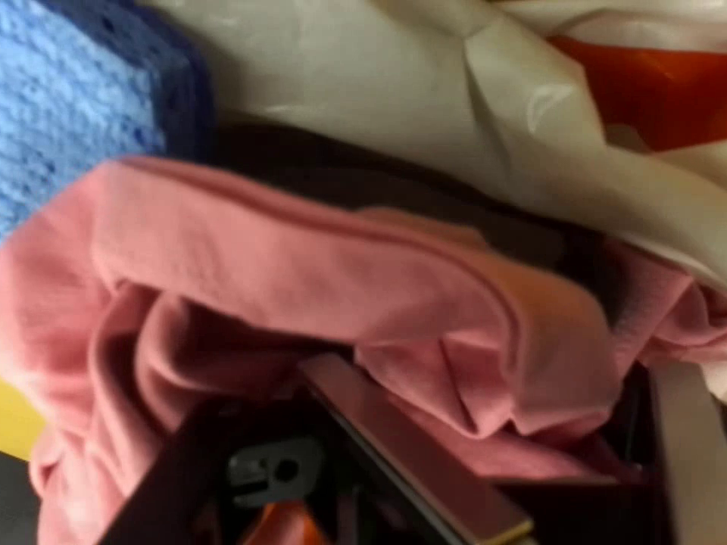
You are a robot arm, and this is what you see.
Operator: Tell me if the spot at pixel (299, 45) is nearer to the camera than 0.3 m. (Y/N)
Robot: Y.
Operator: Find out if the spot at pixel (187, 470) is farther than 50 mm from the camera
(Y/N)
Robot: Y.
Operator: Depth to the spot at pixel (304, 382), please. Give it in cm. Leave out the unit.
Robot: 11.6
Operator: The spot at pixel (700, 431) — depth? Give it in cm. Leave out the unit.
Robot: 10.0
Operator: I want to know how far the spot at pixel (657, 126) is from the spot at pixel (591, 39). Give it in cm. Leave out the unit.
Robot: 2.6
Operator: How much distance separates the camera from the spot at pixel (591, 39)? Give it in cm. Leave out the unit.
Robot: 11.6
